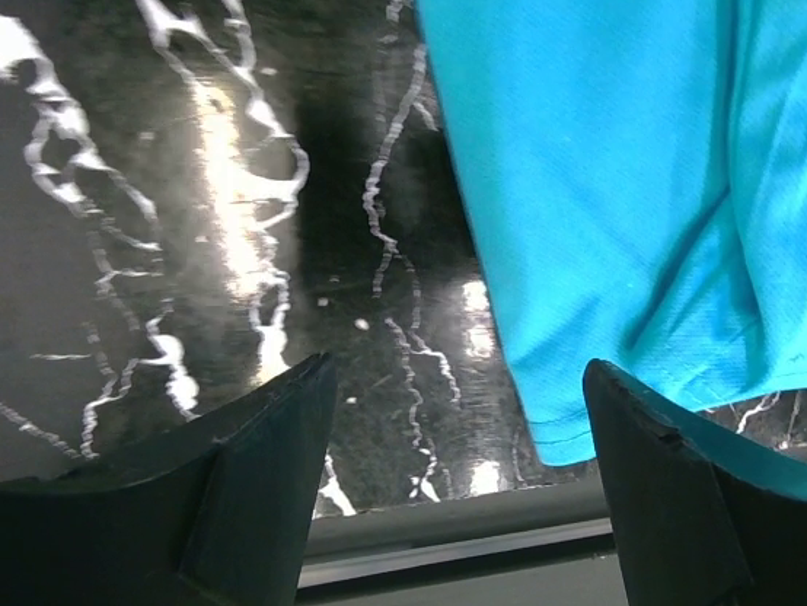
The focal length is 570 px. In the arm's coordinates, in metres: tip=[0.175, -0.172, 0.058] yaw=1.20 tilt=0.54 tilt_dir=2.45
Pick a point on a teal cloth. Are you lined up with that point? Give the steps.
Teal cloth: at (691, 127)
Spot straight below the gripper: (435, 303)
Gap right in the image ≈ 0.082 m
Gap up in the image ≈ 0.060 m
Image right, in the arm's axes = (cos(yaw), sin(yaw)) = (cos(1.20), sin(1.20)) = (0.362, 0.932)
Image up, in the arm's axes = (-sin(yaw), cos(yaw)) = (-0.932, 0.362)
Move = gap right × image right + gap up × image up = 0.082 × (0.362, 0.932) + 0.060 × (-0.932, 0.362) = (-0.026, 0.098) m
New position = tip + move = (0.175, -0.172) + (-0.026, 0.098) = (0.149, -0.074) m
Length of the move = √((-0.026)² + 0.098²) = 0.101 m
Lined up (within 0.02 m)? 0.101 ≥ 0.02, so no
